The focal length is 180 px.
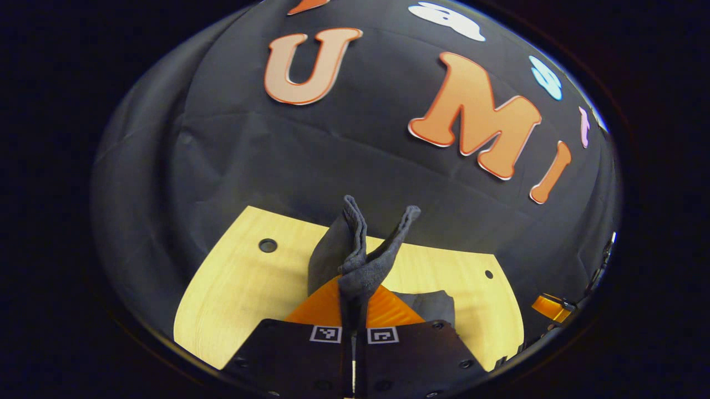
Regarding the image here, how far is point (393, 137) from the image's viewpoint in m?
0.446

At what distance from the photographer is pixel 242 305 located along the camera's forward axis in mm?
298

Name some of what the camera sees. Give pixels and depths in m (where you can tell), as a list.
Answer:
- wooden table (238, 287): 0.339 m
- jeans (430, 305)

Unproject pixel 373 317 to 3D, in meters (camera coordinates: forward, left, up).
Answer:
(0.082, -0.011, -0.074)

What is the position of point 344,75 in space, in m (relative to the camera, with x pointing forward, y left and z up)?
(0.335, 0.025, 0.371)

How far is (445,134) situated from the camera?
412 mm

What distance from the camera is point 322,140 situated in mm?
474

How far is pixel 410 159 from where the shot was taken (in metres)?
0.484

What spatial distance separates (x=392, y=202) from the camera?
59.2cm

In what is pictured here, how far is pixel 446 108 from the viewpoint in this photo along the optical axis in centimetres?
35.9

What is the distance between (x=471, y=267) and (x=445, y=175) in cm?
51.8

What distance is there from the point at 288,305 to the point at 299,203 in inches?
15.74

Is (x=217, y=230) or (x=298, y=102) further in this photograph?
(x=217, y=230)

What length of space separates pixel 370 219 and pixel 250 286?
1.547ft

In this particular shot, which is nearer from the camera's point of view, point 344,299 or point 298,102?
point 344,299

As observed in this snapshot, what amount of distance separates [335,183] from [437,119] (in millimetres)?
379

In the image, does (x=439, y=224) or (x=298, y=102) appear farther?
(x=439, y=224)

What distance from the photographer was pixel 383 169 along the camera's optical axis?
0.516m
